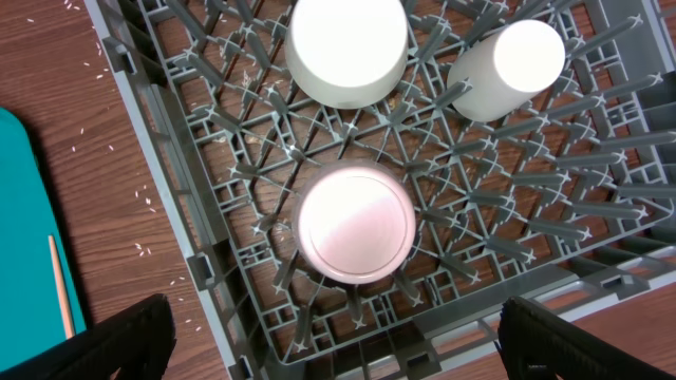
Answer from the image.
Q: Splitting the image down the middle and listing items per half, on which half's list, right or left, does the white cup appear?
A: right
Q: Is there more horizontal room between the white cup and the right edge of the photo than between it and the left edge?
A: no
